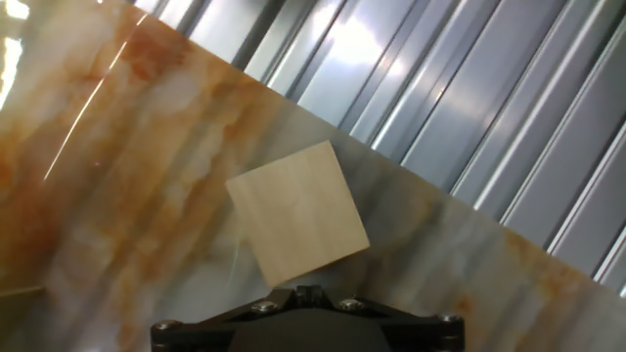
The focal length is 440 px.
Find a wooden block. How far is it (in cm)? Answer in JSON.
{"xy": [291, 197], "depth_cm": 23.1}
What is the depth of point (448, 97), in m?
0.29
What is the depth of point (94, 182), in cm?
28.1
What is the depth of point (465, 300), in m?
0.30
